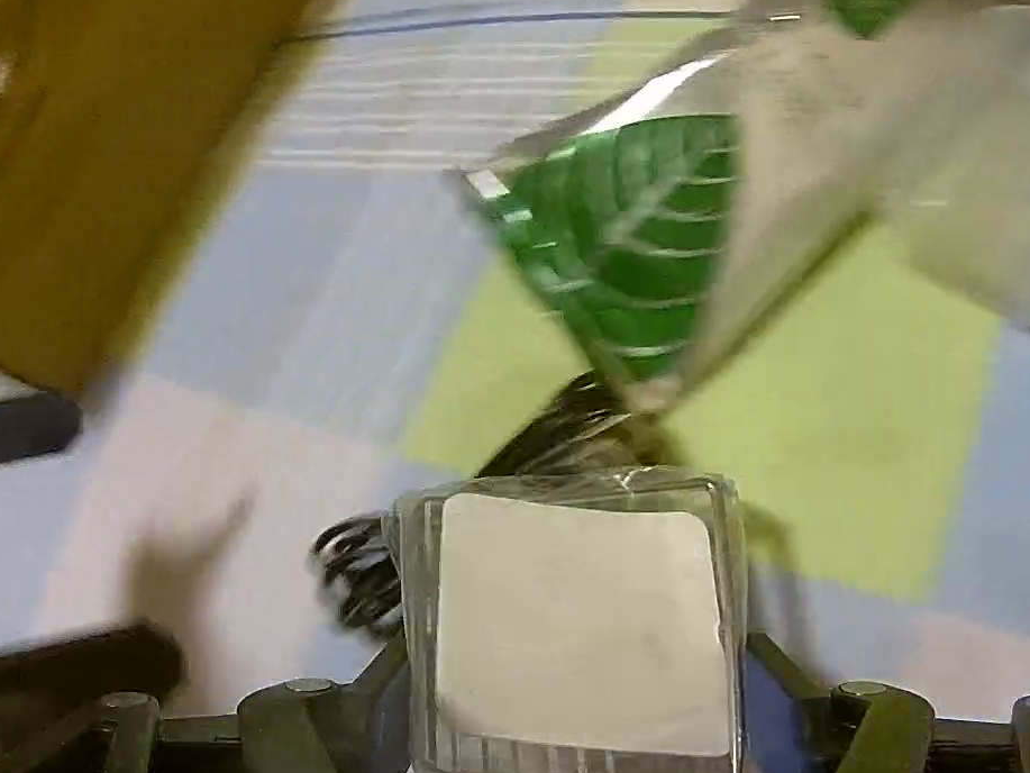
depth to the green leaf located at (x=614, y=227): 7.7 inches.
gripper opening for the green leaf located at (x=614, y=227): 2.0 inches.
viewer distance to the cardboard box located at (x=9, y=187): 10.3 inches.
